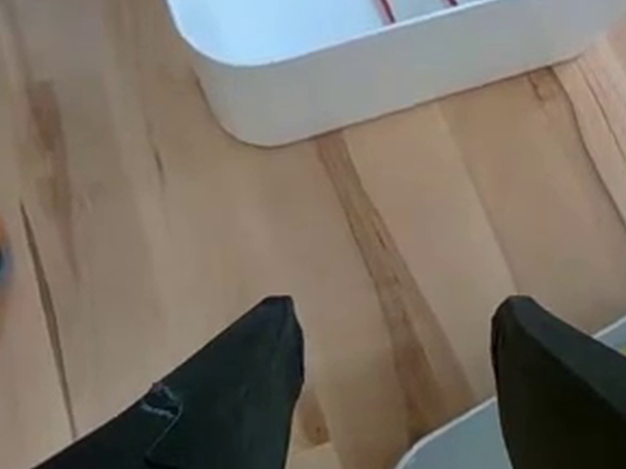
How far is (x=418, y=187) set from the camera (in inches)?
11.48

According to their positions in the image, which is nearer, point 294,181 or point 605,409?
point 605,409

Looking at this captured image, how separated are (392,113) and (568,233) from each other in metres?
0.089

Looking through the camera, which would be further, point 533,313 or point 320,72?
point 320,72

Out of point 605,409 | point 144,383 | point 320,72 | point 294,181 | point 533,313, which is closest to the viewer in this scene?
point 605,409

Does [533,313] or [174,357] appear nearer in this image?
[533,313]

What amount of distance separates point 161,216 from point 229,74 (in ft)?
0.265

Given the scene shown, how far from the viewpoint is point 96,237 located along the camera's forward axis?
0.281 m

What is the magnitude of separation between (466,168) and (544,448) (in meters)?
0.218

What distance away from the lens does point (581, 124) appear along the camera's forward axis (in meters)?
0.303

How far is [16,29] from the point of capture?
30.7 cm

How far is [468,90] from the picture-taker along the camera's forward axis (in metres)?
0.306

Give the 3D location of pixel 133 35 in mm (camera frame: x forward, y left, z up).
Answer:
(308, 77, 86)

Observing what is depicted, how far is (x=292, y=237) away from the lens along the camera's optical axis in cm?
28.3

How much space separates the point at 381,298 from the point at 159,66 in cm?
13.6

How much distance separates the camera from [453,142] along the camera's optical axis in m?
0.298

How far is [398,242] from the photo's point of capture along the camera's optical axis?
28.4cm

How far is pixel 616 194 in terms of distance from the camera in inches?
11.57

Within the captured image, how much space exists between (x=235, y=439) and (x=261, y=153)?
0.765 feet

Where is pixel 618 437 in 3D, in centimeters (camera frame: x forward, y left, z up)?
(6.9, -3.0, -2.0)

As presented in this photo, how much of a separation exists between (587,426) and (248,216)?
219 millimetres

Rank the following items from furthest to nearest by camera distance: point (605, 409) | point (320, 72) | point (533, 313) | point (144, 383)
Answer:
point (144, 383), point (320, 72), point (533, 313), point (605, 409)

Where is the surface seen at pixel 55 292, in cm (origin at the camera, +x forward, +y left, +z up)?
(27.4, 9.7, -2.2)
